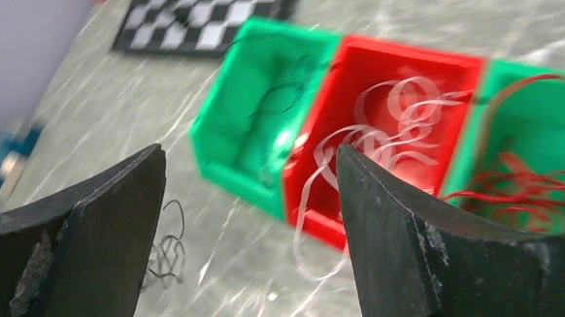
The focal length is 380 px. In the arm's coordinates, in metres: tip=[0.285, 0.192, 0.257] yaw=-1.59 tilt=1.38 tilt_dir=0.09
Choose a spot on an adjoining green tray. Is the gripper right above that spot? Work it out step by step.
Adjoining green tray: at (260, 98)
Spot straight below the gripper: (396, 235)
Error right in the image ~ -0.131 m
Error up in the image ~ 0.164 m
Image right, in the arm's axes = (cos(yaw), sin(yaw)) = (cos(-1.59), sin(-1.59)) = (-0.019, -1.000)
Image up, in the arm's axes = (-sin(yaw), cos(yaw)) = (1.000, -0.019)
Move = error right * image right + error up * image up = -0.131 * (-0.019, -1.000) + 0.164 * (1.000, -0.019) = (0.166, 0.128) m
Goal = tip + move = (0.285, 0.192) + (0.166, 0.128) = (0.451, 0.320) m
Length of the move = sqrt(0.166**2 + 0.128**2) = 0.210 m
Lined up (within 0.02 m)? 0.210 >= 0.02, so no
